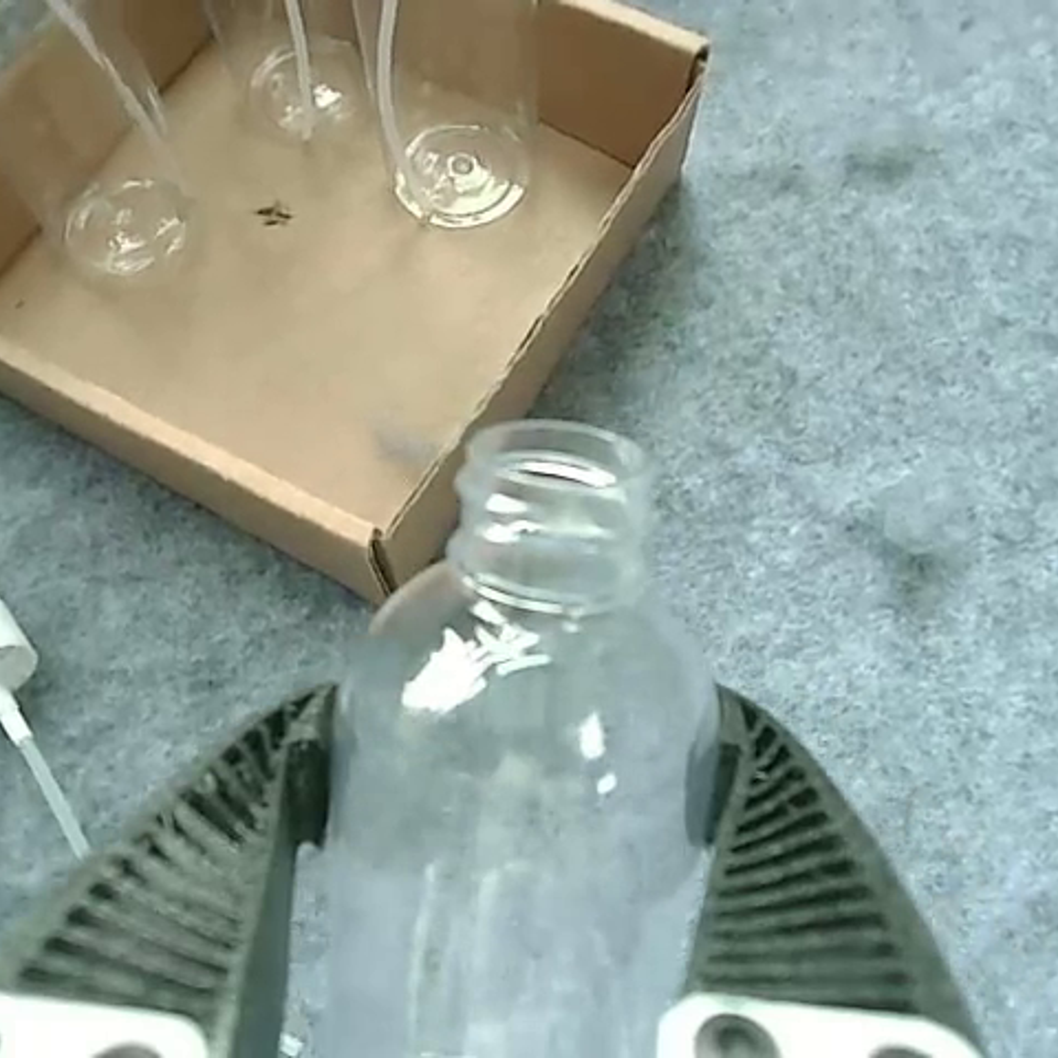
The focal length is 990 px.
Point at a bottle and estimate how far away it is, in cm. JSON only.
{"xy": [530, 717], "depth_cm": 10.5}
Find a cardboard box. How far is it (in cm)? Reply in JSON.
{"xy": [303, 391], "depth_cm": 25.3}
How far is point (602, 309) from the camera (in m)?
0.26
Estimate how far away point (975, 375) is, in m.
0.24
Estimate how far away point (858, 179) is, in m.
0.27
